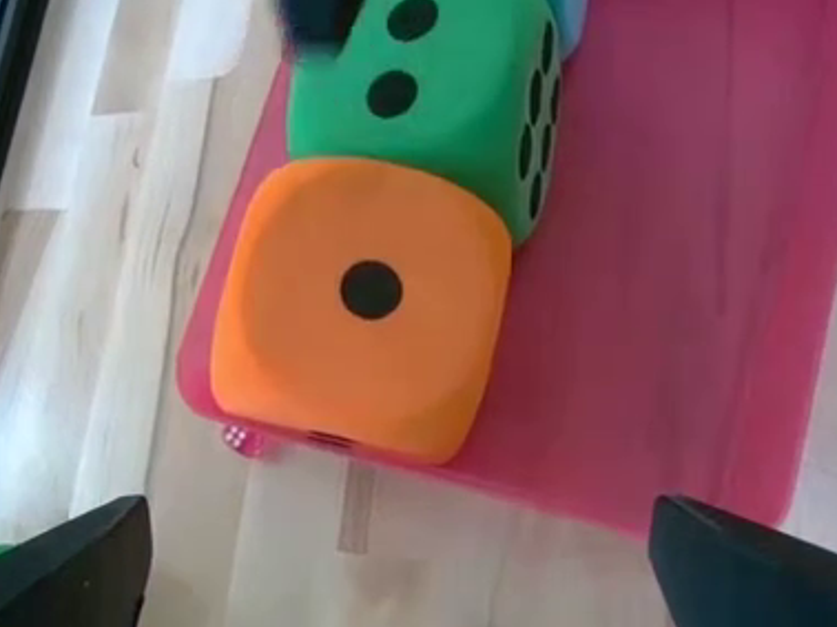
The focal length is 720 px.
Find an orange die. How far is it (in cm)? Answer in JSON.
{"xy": [370, 260], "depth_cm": 20.5}
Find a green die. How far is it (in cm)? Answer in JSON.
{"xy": [435, 94], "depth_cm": 21.8}
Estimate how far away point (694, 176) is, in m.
0.265
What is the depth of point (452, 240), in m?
0.205
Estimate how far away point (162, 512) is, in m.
0.309
